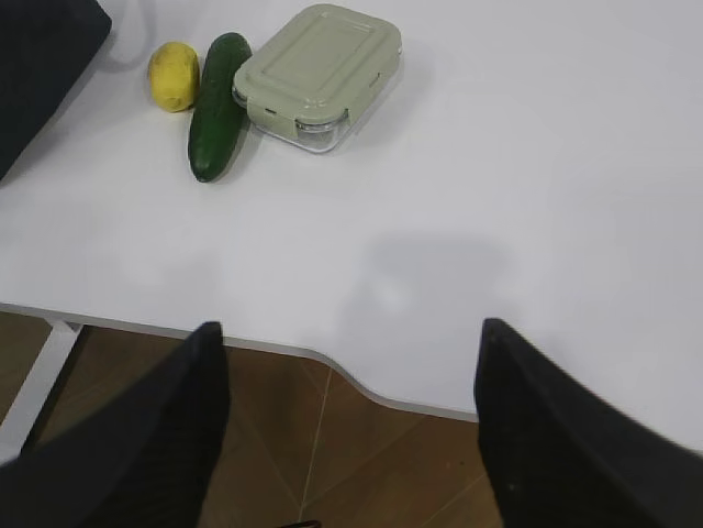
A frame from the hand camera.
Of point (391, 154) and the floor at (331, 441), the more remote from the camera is the floor at (331, 441).
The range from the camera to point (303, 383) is 1227 mm.
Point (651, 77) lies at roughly 500 mm from the camera.
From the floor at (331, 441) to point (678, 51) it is 946 mm.
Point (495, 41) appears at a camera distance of 539 mm.
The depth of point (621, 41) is 532 mm.
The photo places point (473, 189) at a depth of 433 mm.
